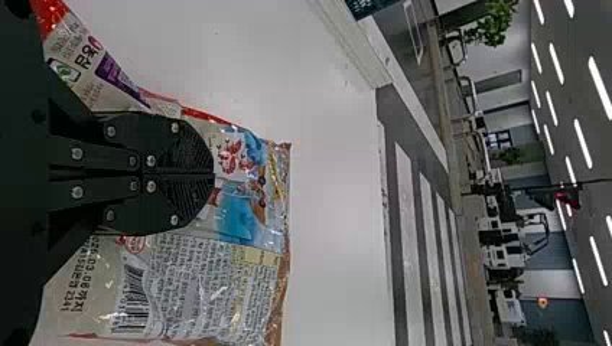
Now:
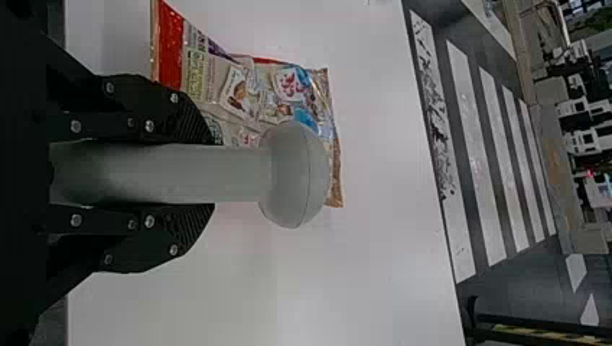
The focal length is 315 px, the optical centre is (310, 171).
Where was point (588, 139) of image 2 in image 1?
[500, 254]
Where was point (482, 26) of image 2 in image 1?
[424, 137]
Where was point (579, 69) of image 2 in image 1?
[495, 192]
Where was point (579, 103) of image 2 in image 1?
[494, 221]
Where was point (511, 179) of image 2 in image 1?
[437, 283]
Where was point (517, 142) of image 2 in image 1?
[445, 247]
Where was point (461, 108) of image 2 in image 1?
[400, 207]
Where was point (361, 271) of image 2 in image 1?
out of view
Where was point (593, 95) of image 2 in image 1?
[505, 217]
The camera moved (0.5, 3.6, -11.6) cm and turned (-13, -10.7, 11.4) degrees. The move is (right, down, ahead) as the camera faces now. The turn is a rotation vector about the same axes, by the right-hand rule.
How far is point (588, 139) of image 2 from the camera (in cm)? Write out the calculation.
Same point in image 1: (500, 254)
Lens distortion: small
With the camera's turn undone = (500, 254) rotated by (13, 10.7, -11.4) degrees = (593, 138)
Shift in x = 593 - 588 = 5 px, too small to triangulate
Depth ≈ 707.3 cm
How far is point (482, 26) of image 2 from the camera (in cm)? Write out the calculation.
Same point in image 1: (424, 137)
Lens distortion: small
With the camera's turn undone = (424, 137) rotated by (13, 10.7, -11.4) degrees = (488, 22)
Shift in x = 488 - 482 = 6 px, too small to triangulate
Depth ≈ 434.3 cm
